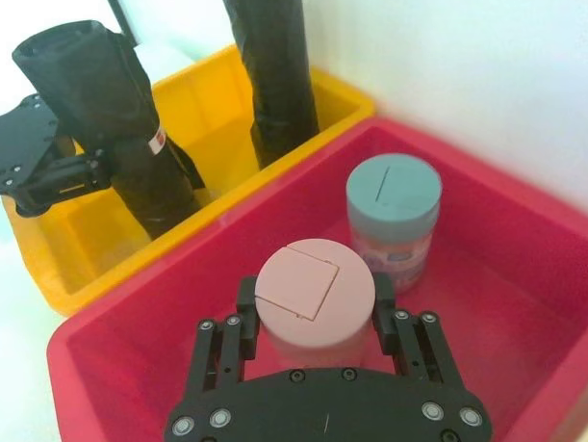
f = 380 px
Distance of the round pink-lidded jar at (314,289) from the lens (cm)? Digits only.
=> 14.7
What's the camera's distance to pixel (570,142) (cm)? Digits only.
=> 18.4
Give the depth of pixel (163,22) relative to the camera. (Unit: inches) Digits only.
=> 21.8
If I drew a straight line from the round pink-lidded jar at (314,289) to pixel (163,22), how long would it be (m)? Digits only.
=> 0.555
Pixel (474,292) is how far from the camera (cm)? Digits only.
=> 23.0
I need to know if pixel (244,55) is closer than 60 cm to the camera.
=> Yes
